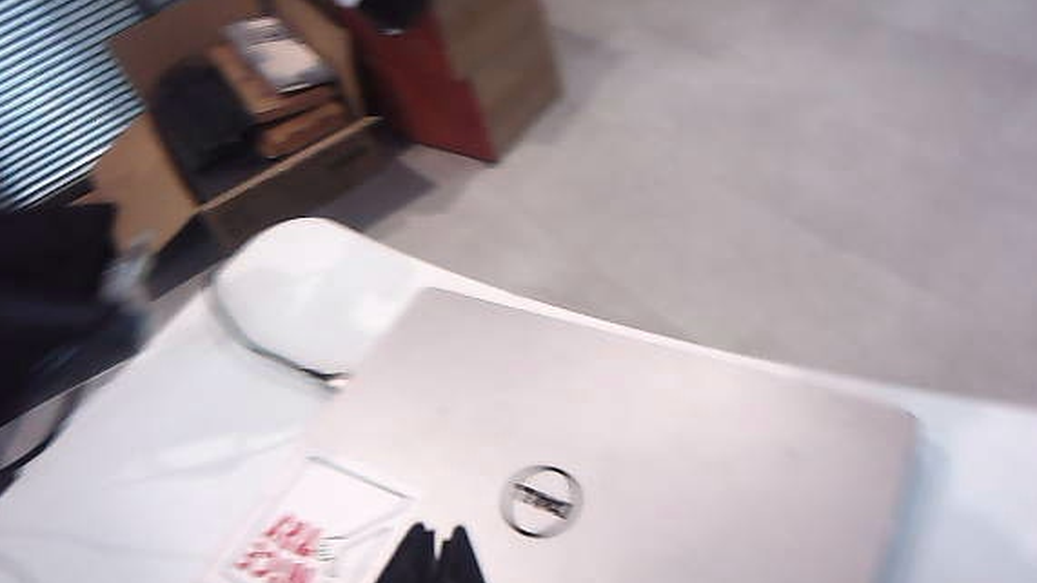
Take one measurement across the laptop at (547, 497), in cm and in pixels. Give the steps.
True size ≈ 31.6 cm
Edge pixels: (311, 442), (876, 576)
Apparent size = √((876 - 311)² + (576 - 442)²) = 581 px
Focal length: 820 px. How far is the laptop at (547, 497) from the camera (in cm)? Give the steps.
Distance from the camera = focal length · true size / apparent size = 820 · 31.6 / 581 = 44.6 cm
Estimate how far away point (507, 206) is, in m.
1.762
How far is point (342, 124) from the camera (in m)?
1.900
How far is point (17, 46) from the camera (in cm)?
193.3
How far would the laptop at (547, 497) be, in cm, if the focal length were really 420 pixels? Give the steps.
Distance from the camera = focal length · true size / apparent size = 420 · 31.6 / 581 = 22.8 cm
